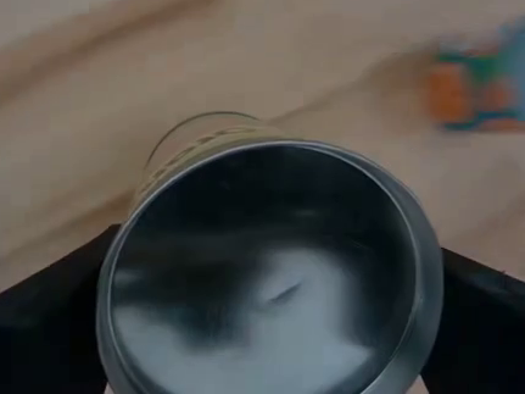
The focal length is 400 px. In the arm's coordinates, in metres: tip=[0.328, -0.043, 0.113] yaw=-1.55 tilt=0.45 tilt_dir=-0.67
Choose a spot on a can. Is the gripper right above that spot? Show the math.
Can: pixel (269, 282)
Going straight down, the gripper lands at: (264, 246)
Error right in the image ≈ -0.005 m
Error up in the image ≈ -0.006 m
Image right, in the arm's axes = (cos(yaw), sin(yaw)) = (cos(-1.55), sin(-1.55)) = (0.021, -1.000)
Image up, in the arm's axes = (-sin(yaw), cos(yaw)) = (1.000, 0.021)
Move = error right × image right + error up × image up = -0.005 × (0.021, -1.000) + (-0.006) × (1.000, 0.021) = (-0.006, 0.005) m
Target = tip + move = (0.328, -0.043) + (-0.006, 0.005) = (0.322, -0.038) m
Length of the move = √((-0.006)² + 0.005²) = 0.008 m
Lined up (within 0.02 m)? 0.008 < 0.02, so yes
